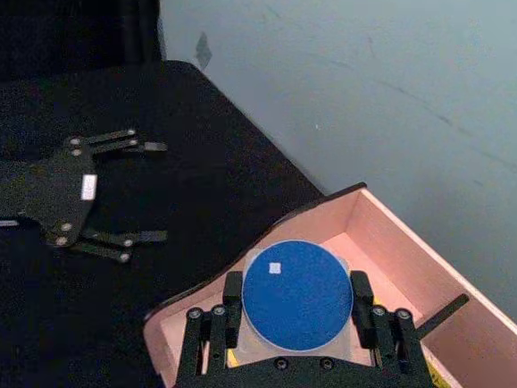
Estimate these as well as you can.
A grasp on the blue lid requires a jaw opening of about 4.7cm.
